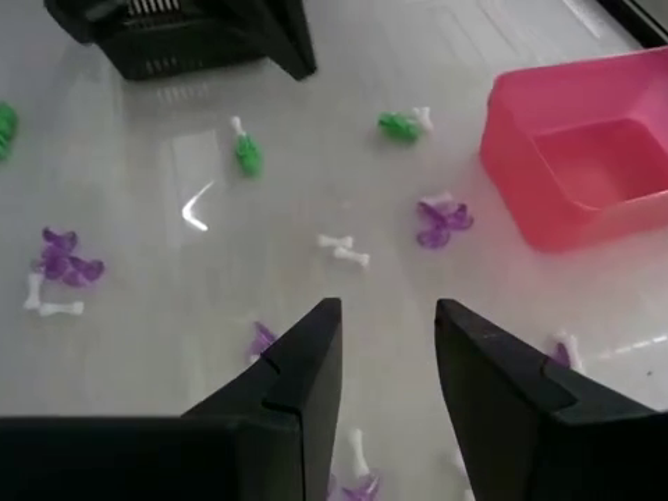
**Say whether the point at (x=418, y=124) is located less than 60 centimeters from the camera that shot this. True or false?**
true

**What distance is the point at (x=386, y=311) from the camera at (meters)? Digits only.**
0.294

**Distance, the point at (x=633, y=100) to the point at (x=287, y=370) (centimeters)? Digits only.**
43.1

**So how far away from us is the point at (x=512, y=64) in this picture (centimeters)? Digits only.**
42.8

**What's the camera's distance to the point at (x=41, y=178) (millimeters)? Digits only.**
342

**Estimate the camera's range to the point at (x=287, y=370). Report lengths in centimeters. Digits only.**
7.1

